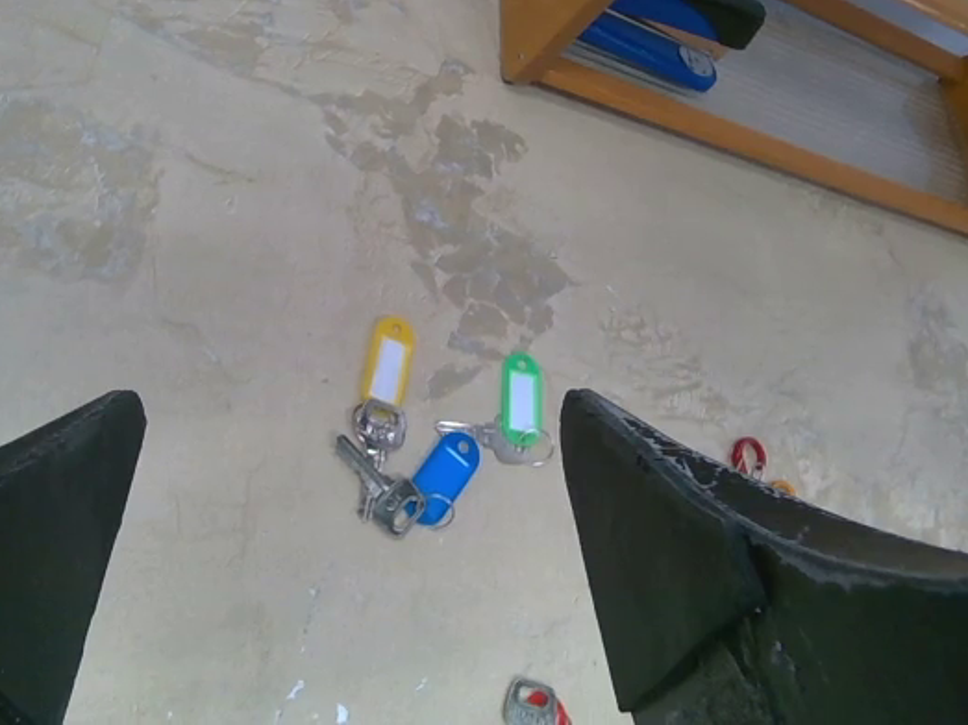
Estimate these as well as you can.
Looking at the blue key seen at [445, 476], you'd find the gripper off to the left in this shot.
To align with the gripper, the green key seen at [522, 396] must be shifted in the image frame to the left.
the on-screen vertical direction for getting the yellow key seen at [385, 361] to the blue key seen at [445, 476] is down
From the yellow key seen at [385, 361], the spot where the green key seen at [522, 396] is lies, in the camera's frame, 0.070 m to the right, 0.021 m down and 0.026 m forward.
